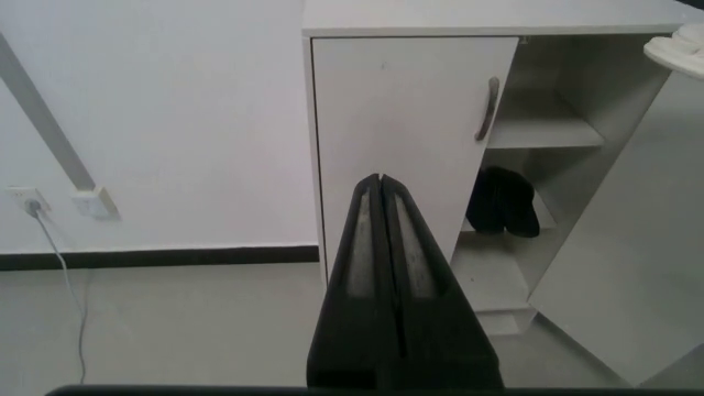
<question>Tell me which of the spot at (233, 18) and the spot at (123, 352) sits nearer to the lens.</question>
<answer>the spot at (233, 18)</answer>
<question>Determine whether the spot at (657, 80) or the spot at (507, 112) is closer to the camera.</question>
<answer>the spot at (657, 80)</answer>
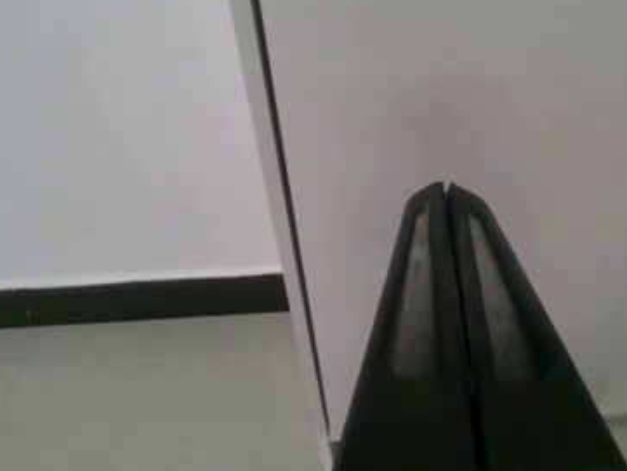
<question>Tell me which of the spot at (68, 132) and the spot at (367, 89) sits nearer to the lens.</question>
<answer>the spot at (367, 89)</answer>
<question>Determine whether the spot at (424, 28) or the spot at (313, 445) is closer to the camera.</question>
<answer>the spot at (424, 28)</answer>
